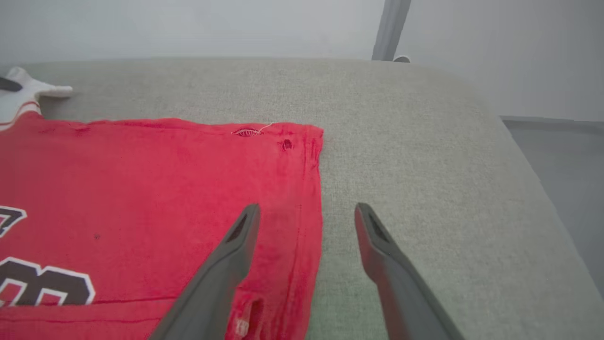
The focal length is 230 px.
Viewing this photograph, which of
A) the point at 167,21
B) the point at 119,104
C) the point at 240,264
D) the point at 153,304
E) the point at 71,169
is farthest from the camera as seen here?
the point at 167,21

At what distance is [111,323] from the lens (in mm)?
137

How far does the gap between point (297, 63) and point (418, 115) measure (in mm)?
172

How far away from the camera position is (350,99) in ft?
0.90

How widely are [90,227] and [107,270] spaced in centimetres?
4.0

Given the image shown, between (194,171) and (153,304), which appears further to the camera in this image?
(194,171)

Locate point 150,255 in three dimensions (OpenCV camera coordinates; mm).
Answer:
(-105, 61, 160)

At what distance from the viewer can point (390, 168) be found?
0.21 meters

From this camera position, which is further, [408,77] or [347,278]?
[408,77]

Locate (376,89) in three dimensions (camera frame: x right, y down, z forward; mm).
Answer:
(95, -100, 291)

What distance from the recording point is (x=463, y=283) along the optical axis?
16.1 centimetres

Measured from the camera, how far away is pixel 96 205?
18.0 centimetres

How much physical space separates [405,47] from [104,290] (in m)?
0.59

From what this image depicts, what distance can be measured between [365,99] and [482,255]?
0.19 metres

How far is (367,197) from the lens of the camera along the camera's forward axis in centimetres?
19.5

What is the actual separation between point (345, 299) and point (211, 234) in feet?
0.34

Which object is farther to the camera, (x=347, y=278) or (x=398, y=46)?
(x=398, y=46)

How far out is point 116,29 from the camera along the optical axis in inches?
16.83

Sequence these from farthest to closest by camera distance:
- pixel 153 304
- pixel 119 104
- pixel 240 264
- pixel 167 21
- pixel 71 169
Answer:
pixel 167 21, pixel 119 104, pixel 71 169, pixel 153 304, pixel 240 264

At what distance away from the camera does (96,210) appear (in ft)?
0.58

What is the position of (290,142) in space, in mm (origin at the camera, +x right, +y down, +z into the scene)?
(-10, -25, 220)

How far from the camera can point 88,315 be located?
138mm

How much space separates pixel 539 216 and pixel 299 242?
0.694ft
